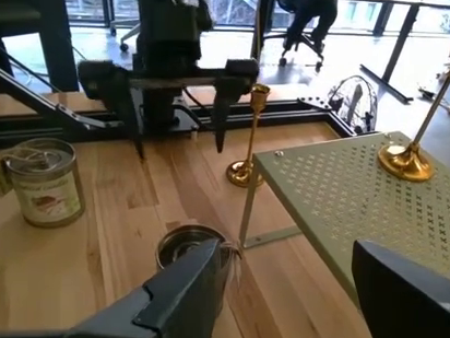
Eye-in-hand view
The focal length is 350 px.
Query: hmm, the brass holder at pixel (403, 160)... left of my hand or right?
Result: right
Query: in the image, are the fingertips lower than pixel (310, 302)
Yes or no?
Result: No
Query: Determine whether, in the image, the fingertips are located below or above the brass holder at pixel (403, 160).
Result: Below
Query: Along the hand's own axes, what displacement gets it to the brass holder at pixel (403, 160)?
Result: 156mm right / 55mm down / 301mm forward
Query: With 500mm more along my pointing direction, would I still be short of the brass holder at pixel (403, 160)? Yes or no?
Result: No
